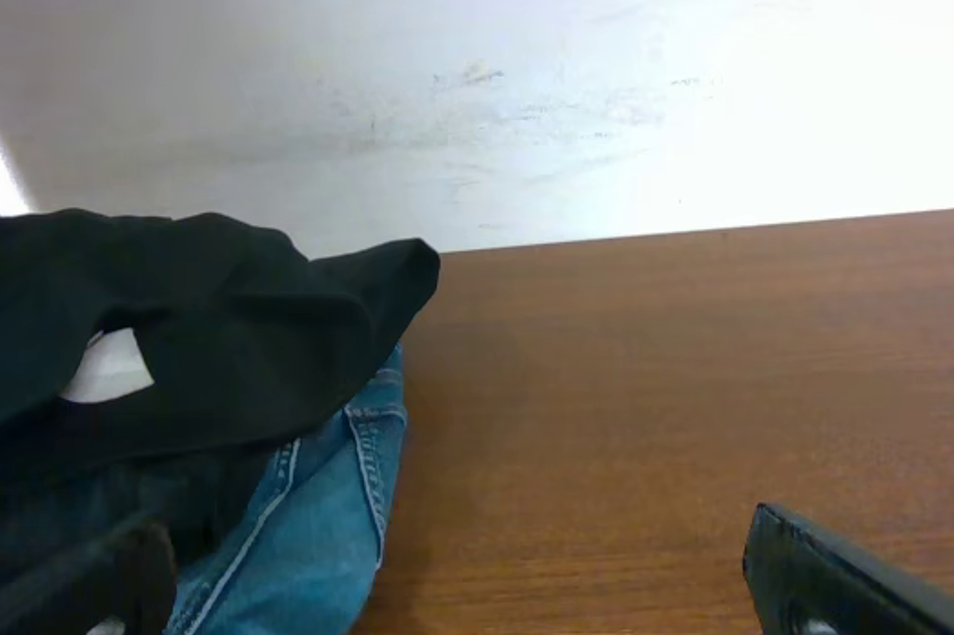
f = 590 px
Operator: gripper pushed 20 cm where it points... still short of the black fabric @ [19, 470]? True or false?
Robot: false
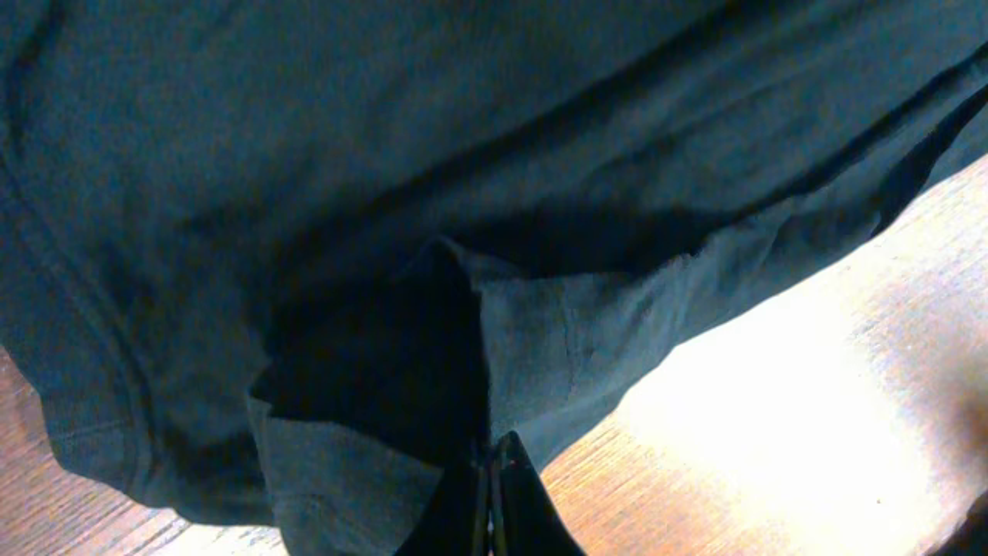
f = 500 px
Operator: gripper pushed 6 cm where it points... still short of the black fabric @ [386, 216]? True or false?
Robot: true
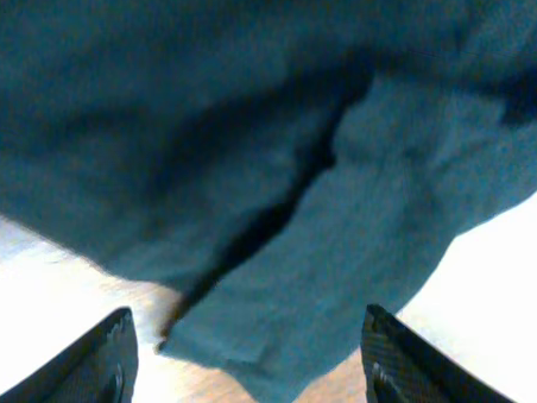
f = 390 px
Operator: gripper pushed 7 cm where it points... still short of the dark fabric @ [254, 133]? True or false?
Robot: false
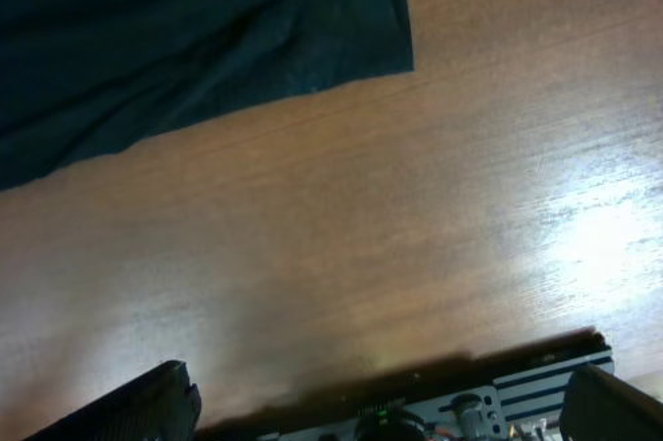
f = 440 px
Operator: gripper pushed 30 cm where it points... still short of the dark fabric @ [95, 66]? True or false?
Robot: false
